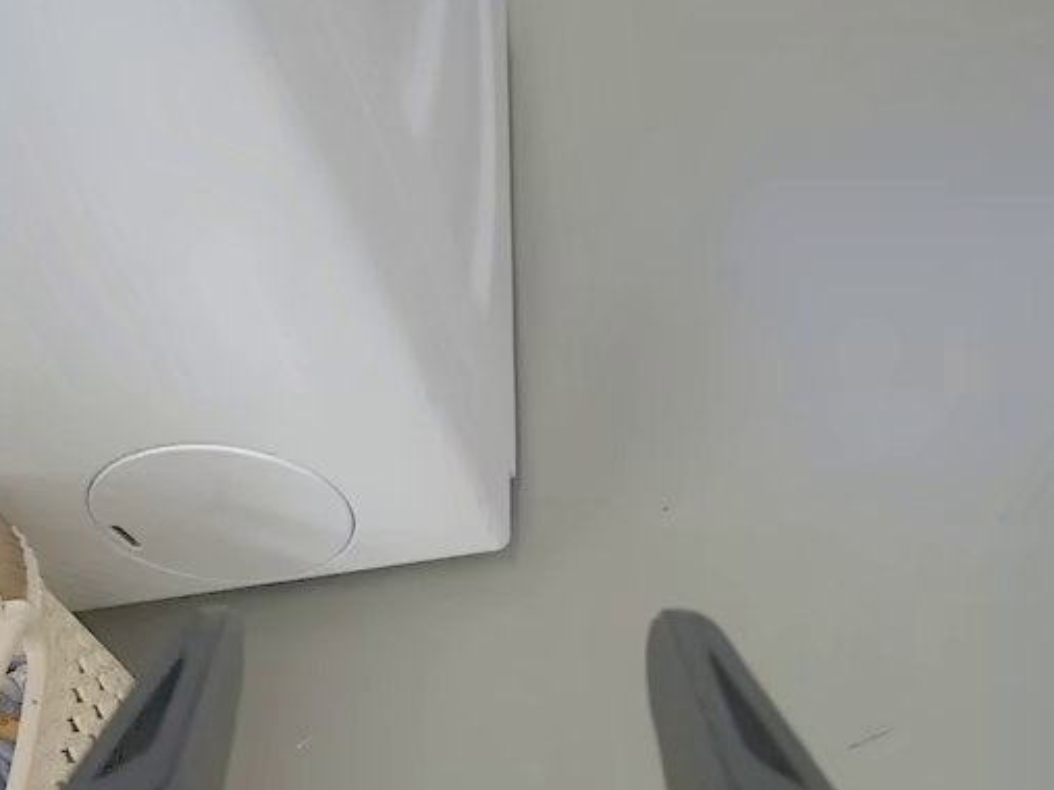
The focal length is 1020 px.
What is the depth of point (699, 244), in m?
0.518
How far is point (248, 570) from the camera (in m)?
0.460
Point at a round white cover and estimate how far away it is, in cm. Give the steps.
Position in the image: (221, 510)
Edges: (90, 516), (354, 516)
Span in pixels = 354 - 90 = 264 px
Real span ≈ 10.9 cm
Distance from the camera = focal length × real span / span in pixels = 1020 × 10.9 / 264 = 42.1 cm
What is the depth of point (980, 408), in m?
0.425
